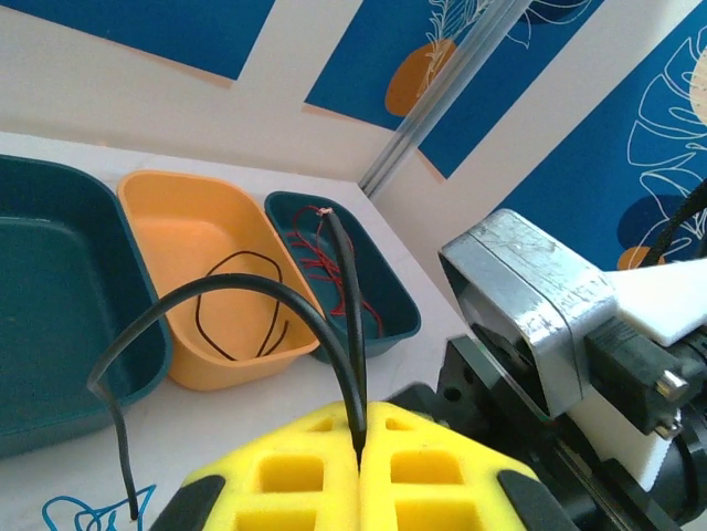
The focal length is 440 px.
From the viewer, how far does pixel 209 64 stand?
0.547 meters

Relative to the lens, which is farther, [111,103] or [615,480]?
[111,103]

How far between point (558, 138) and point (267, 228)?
1.693 ft

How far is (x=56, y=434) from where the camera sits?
0.272 metres

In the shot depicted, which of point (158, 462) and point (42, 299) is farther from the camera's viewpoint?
point (42, 299)

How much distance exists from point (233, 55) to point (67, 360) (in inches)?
16.23

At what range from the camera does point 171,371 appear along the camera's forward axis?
14.48 inches

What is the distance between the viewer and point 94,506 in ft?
0.946

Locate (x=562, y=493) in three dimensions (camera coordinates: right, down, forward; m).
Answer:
(0.062, 0.067, 0.127)

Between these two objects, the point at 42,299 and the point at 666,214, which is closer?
the point at 42,299

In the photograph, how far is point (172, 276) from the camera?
0.456 m

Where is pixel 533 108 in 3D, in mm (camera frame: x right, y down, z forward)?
(307, -267, 741)

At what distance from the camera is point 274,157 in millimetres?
741

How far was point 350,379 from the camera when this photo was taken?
0.260 feet

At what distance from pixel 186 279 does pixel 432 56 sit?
579 millimetres

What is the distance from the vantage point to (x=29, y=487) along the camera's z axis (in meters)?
0.276

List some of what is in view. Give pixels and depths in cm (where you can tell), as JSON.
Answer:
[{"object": "black cable", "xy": [221, 282]}, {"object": "orange bin", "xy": [144, 183], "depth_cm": 45.0}, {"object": "red cable", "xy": [326, 266]}, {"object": "teal bin", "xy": [392, 321], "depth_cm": 58.7}]

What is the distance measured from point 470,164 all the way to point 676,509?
73.2 cm
